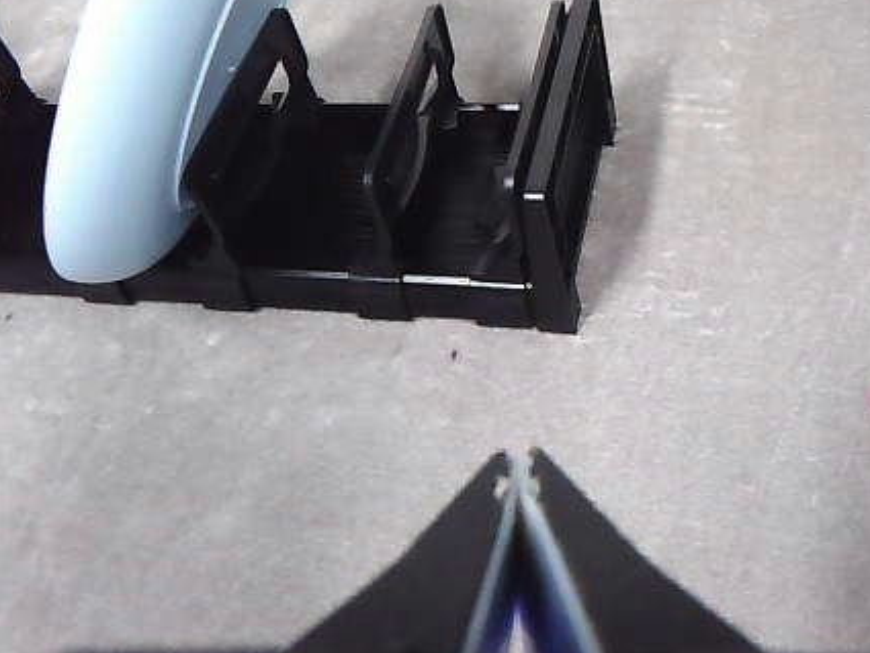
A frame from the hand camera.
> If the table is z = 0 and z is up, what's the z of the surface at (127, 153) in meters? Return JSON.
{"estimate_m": 0.116}
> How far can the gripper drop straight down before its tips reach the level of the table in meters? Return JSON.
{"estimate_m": 0.182}
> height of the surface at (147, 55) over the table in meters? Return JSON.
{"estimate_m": 0.142}
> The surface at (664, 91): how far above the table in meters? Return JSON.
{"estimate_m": 0.000}
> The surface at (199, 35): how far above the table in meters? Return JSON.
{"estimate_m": 0.134}
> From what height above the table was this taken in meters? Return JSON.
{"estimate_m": 0.296}
